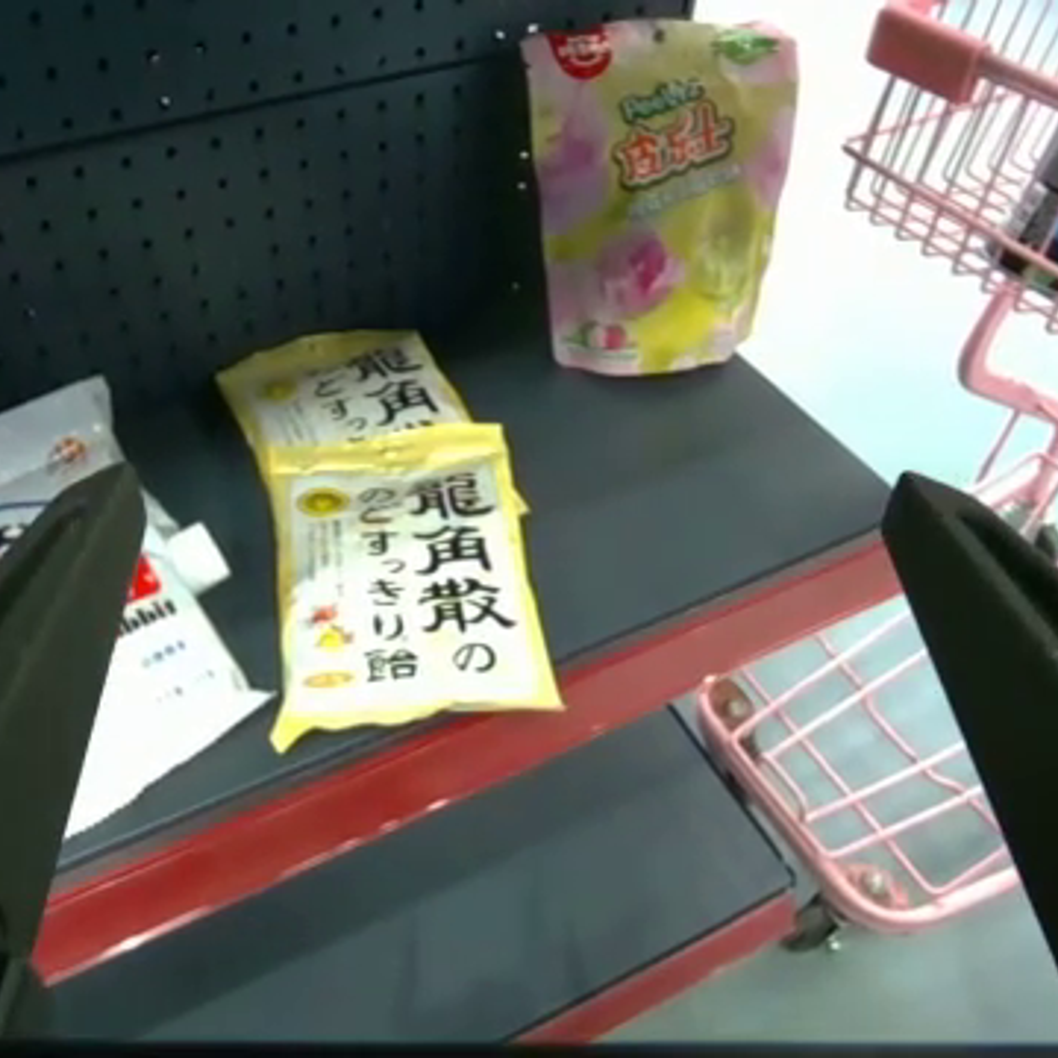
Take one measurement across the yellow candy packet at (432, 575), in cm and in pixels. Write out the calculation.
Actual size ≈ 12.2 cm
Edge pixels: (279, 599), (523, 562)
Size in the image = √((523 - 279)² + (599 - 562)²) = 247 px
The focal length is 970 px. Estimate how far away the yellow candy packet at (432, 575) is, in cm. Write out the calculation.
Depth = focal length × actual size / size in the image = 970 × 12.2 / 247 = 47.9 cm
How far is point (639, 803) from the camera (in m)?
0.84
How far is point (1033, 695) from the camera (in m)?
0.10
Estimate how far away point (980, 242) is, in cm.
52.2
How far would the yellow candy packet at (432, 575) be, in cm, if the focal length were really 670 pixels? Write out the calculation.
Depth = focal length × actual size / size in the image = 670 × 12.2 / 247 = 33.1 cm
